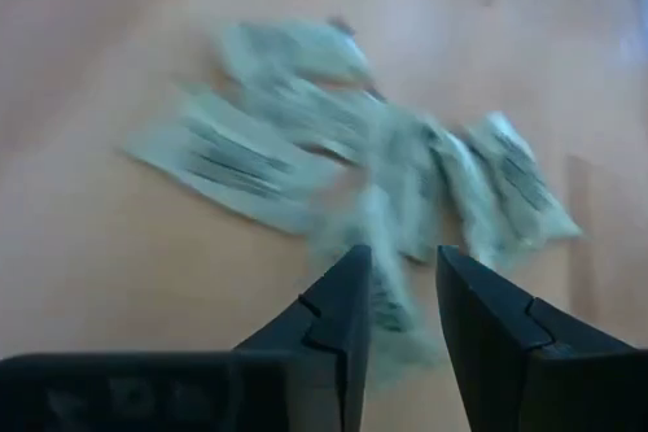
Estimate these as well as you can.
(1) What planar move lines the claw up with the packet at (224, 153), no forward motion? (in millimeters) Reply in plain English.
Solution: The alignment correction needed for the packet at (224, 153) in the gripper frame is 57mm to the left and 22mm up.
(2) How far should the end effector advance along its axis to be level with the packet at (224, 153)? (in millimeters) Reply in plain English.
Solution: To be level with the packet at (224, 153), the gripper must still advance 32mm.
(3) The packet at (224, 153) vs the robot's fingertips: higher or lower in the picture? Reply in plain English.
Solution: The packet at (224, 153) is higher in the picture.
